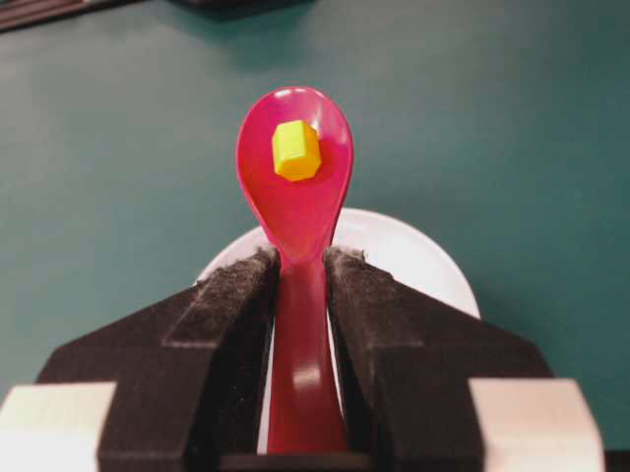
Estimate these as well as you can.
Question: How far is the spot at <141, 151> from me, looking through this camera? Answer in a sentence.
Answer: The camera is separated from the spot at <141, 151> by 48.8 cm.

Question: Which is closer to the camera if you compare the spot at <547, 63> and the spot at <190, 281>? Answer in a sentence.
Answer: Depth-wise, of the spot at <547, 63> and the spot at <190, 281>, the nearer is the spot at <190, 281>.

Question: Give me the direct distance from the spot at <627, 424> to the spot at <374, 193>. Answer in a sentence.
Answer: The distance separating the spot at <627, 424> and the spot at <374, 193> is roughly 20.4 cm.

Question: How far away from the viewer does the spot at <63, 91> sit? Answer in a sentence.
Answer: The spot at <63, 91> appears at a camera distance of 54.2 cm.

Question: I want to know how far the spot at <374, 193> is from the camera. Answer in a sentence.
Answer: The range from the camera to the spot at <374, 193> is 43.2 cm.

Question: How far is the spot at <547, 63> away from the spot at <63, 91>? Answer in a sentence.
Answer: The vector from the spot at <547, 63> to the spot at <63, 91> has a length of 39.3 cm.

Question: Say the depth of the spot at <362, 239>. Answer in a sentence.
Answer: Along the camera's viewing axis, the spot at <362, 239> is 36.1 cm out.

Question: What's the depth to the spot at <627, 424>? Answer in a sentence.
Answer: Relative to the camera, the spot at <627, 424> sits at a depth of 32.4 cm.

